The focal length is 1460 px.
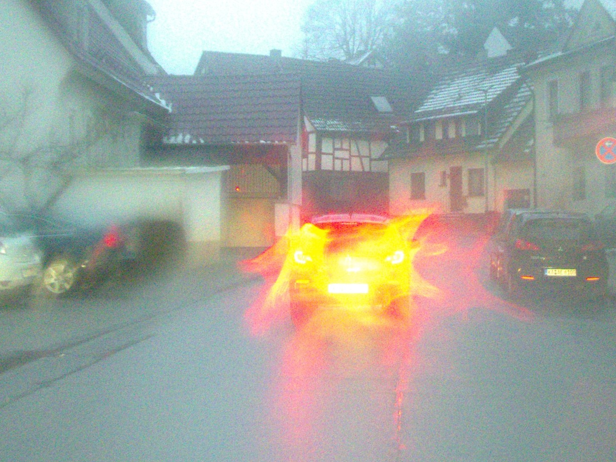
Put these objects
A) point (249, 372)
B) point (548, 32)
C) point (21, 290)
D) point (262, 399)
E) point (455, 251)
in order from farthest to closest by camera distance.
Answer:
point (548, 32), point (21, 290), point (455, 251), point (249, 372), point (262, 399)

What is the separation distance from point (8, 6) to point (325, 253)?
696 inches

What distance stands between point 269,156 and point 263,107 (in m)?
3.74

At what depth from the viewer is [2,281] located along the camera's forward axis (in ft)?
68.2

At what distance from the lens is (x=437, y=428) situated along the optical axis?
10338mm

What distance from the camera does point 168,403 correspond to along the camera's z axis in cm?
1118

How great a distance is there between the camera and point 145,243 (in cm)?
2448

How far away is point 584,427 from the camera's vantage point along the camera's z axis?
10.3m

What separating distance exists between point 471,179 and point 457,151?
2025 mm

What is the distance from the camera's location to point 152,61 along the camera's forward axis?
5076 cm

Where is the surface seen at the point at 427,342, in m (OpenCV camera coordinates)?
(1.51, 1.41, 18.56)

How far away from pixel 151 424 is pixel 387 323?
8.85m

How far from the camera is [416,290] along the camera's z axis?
741 inches

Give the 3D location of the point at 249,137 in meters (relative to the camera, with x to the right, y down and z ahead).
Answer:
(-1.84, -2.92, 45.86)

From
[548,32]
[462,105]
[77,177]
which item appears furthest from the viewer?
[462,105]

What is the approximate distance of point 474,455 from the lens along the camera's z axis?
9117 mm

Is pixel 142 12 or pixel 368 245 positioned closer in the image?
pixel 368 245

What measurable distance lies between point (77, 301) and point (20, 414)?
516 inches

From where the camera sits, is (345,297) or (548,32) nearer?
(345,297)

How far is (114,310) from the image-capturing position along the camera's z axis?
931 inches

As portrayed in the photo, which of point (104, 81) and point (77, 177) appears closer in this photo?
point (77, 177)

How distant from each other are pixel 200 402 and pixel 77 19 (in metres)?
25.6

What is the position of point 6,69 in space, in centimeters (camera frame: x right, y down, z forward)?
(-703, -374, 3392)
